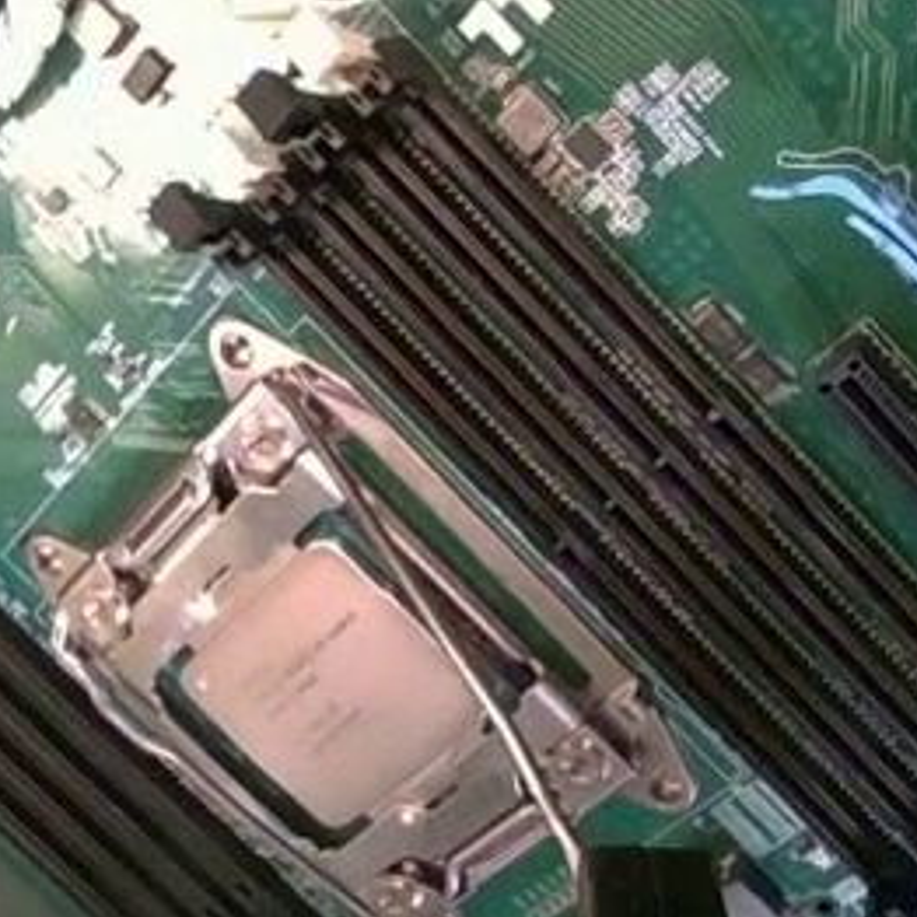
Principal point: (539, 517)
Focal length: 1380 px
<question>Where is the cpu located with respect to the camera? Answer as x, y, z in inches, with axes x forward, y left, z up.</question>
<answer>(8.7, 1.4, -1.1)</answer>
